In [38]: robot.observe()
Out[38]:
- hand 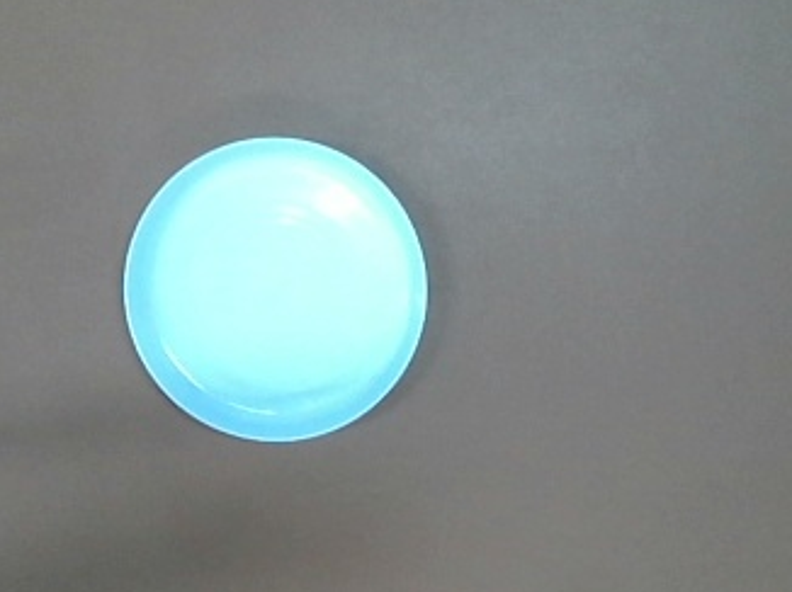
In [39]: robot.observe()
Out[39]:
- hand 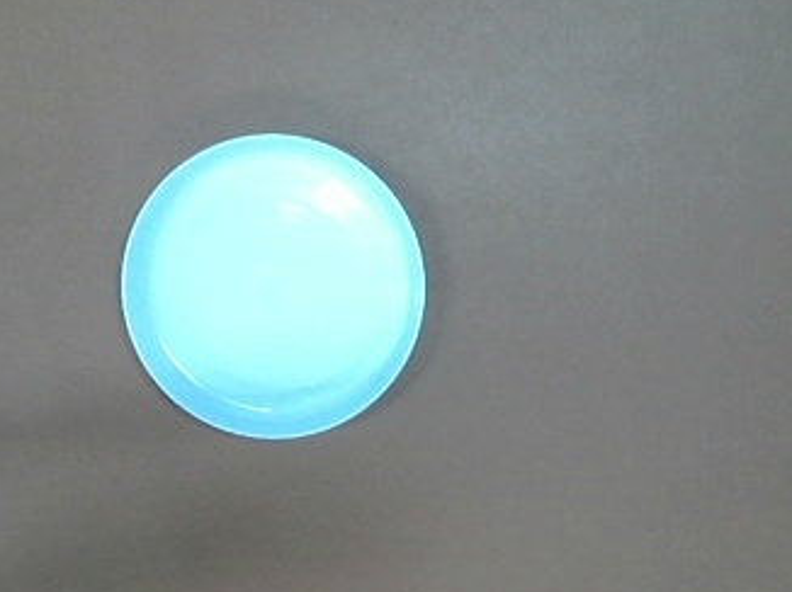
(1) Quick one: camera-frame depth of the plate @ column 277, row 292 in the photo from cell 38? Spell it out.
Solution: fifty-nine centimetres
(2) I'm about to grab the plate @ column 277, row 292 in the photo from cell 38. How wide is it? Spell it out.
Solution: nineteen centimetres
